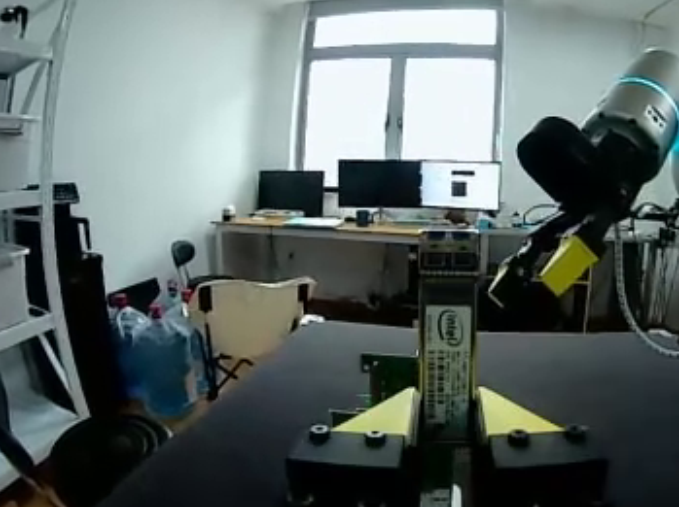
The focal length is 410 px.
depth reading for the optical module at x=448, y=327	11 cm.
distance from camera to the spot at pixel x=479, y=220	257 cm.
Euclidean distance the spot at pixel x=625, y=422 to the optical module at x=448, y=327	41 cm.
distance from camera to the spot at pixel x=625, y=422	35 cm.
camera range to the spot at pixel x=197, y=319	149 cm.
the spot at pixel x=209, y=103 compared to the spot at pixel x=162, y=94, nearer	The spot at pixel x=162, y=94.
